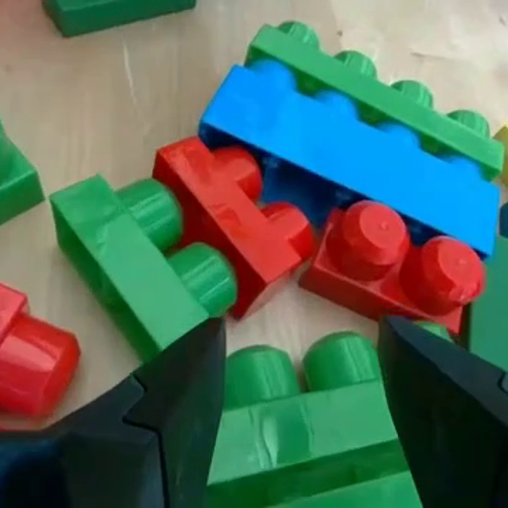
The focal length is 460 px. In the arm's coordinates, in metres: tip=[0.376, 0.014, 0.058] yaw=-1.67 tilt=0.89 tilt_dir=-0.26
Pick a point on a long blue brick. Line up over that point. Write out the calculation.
Long blue brick: at (352, 148)
Spot straight below the gripper: (267, 378)
Error right in the picture ≈ 0.034 m
Error up in the picture ≈ 0.094 m
Picture right, in the arm's axes = (cos(yaw), sin(yaw)) = (cos(-1.67), sin(-1.67)) = (-0.099, -0.995)
Picture up, in the arm's axes = (-sin(yaw), cos(yaw)) = (0.995, -0.099)
Move = error right × picture right + error up × picture up = 0.034 × (-0.099, -0.995) + 0.094 × (0.995, -0.099) = (0.090, -0.043) m
Goal = tip + move = (0.376, 0.014) + (0.090, -0.043) = (0.466, -0.029) m
Length of the move = √(0.090² + (-0.043)²) = 0.100 m
Lined up to begin with (within 0.02 m)? 0.100 ≥ 0.02, so no
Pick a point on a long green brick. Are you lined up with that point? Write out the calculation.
Long green brick: at (395, 98)
Spot straight below the gripper: (267, 378)
Error right in the picture ≈ 0.058 m
Error up in the picture ≈ 0.129 m
Picture right, in the arm's axes = (cos(yaw), sin(yaw)) = (cos(-1.67), sin(-1.67)) = (-0.099, -0.995)
Picture up, in the arm's axes = (-sin(yaw), cos(yaw)) = (0.995, -0.099)
Move = error right × picture right + error up × picture up = 0.058 × (-0.099, -0.995) + 0.129 × (0.995, -0.099) = (0.123, -0.070) m
Goal = tip + move = (0.376, 0.014) + (0.123, -0.070) = (0.499, -0.056) m
Length of the move = √(0.123² + (-0.070)²) = 0.142 m
Lined up (within 0.02 m)? 0.142 ≥ 0.02, so no
